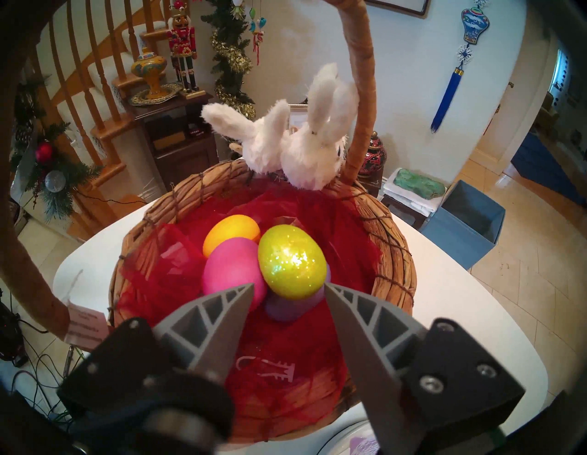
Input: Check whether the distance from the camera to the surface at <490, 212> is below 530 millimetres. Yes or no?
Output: no
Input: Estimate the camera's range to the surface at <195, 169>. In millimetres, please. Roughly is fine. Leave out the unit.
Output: 1072
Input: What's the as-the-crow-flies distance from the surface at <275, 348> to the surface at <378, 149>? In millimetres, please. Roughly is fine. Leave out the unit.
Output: 1224
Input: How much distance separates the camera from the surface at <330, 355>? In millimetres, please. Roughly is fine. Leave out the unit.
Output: 121
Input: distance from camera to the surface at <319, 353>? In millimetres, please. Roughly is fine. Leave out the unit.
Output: 124
